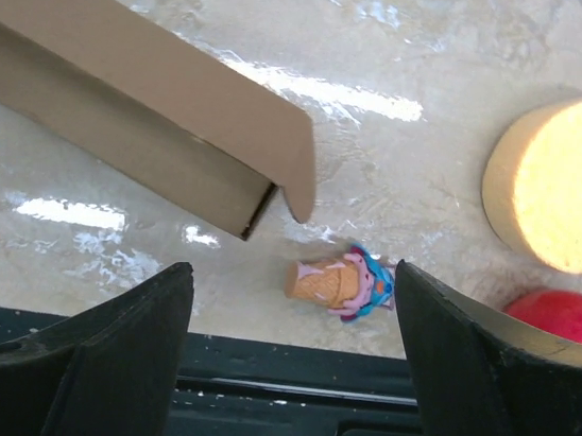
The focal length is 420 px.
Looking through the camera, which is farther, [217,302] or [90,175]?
[217,302]

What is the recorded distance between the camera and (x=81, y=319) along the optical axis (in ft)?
0.30

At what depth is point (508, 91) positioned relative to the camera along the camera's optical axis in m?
0.28

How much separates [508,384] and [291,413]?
0.26 metres

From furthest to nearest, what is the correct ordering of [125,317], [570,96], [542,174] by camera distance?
[570,96], [542,174], [125,317]

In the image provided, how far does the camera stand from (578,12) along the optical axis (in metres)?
0.27

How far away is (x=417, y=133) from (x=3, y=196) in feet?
0.86

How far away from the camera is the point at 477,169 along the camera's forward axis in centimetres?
28.2

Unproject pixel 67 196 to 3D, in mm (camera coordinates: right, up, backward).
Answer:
(-138, 13, -258)

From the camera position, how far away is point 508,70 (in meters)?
0.27

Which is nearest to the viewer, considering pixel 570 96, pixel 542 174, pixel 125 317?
pixel 125 317

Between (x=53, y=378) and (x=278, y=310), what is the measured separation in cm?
22.6

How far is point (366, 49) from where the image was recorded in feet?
0.86

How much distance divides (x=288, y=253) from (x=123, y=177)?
0.11m

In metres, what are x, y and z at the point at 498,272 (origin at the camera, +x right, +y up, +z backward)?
(0.150, -0.039, -0.298)

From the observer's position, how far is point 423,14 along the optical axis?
0.856 ft

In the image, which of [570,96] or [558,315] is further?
[570,96]

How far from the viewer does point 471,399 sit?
8.4 centimetres

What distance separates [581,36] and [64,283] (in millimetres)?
376

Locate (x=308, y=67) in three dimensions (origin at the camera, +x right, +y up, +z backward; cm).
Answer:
(1.1, 9.3, -26.0)

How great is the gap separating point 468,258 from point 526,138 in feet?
0.30

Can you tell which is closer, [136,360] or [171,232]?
[136,360]

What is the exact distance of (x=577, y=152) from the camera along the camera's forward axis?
245 mm
